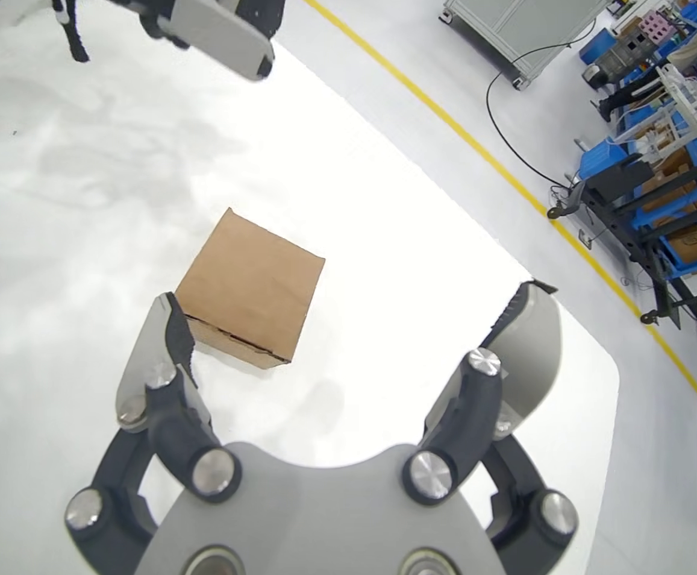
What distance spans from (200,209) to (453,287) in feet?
1.014

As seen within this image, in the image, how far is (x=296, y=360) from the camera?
0.891ft

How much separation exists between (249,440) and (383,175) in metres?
0.340

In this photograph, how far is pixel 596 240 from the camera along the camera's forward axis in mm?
2062

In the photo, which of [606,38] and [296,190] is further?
[606,38]

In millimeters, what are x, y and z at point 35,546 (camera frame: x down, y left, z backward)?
(173, 205, -160)

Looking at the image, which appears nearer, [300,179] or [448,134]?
[300,179]

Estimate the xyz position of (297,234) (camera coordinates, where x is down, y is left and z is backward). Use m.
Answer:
(-0.056, 0.059, -0.310)

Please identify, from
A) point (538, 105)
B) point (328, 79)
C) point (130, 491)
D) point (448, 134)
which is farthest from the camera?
point (538, 105)

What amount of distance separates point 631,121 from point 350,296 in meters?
4.847

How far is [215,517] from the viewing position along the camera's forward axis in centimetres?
5.4

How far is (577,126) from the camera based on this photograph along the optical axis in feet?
9.243

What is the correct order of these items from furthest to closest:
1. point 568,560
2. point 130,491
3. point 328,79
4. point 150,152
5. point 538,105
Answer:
point 538,105
point 328,79
point 568,560
point 150,152
point 130,491

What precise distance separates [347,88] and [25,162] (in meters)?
1.610

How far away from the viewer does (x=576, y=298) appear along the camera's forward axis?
1.681 m

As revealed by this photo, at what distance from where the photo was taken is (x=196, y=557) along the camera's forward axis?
4.9 centimetres

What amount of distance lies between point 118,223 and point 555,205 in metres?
2.398

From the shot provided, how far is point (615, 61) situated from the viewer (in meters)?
3.887

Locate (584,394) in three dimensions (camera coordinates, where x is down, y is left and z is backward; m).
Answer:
(0.156, -0.341, -0.426)

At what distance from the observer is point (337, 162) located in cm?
36.4

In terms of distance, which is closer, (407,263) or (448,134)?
(407,263)

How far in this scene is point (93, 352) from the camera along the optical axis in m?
0.208

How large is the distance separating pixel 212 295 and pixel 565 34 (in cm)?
332.8
